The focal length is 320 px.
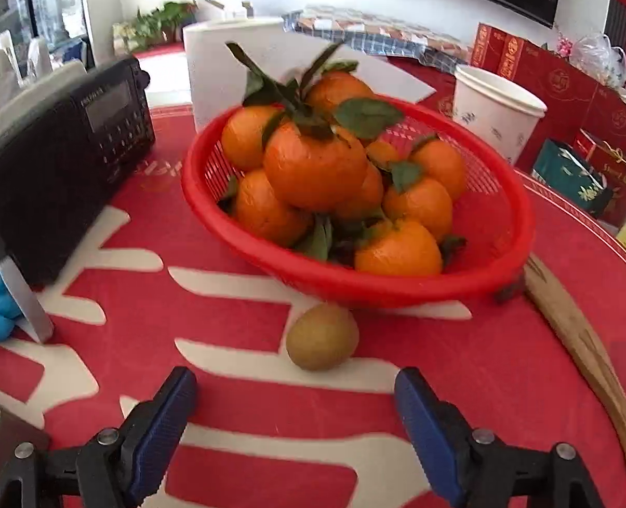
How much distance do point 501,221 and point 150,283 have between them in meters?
0.181

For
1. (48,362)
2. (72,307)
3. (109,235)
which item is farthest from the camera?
(109,235)

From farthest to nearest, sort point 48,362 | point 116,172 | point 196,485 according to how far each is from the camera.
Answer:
point 116,172, point 48,362, point 196,485

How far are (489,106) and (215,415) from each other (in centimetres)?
23.1

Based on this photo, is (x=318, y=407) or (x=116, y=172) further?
(x=116, y=172)

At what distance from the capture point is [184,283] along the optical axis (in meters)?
0.147

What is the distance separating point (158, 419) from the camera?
73mm

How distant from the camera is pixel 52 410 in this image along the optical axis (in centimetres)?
9.4

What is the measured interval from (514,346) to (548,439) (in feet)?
0.171

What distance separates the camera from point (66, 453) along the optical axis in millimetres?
53

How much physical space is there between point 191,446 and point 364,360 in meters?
0.078

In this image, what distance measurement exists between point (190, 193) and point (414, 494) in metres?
0.142

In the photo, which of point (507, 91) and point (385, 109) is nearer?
point (385, 109)

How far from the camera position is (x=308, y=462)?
9.7cm

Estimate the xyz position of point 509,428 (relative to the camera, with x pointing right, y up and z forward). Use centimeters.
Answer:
(8.9, -7.3, 10.5)

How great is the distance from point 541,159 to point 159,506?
1.328 meters

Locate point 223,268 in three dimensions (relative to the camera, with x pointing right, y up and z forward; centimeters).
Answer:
(-4.5, -0.7, 15.5)

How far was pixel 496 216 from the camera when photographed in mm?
149

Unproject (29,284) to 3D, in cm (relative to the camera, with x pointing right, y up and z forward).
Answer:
(-16.1, -1.2, 12.8)

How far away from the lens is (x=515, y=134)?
0.579 feet

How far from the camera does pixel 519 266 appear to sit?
102 mm

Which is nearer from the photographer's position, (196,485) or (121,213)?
(196,485)

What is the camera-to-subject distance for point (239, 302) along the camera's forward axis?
14.2cm
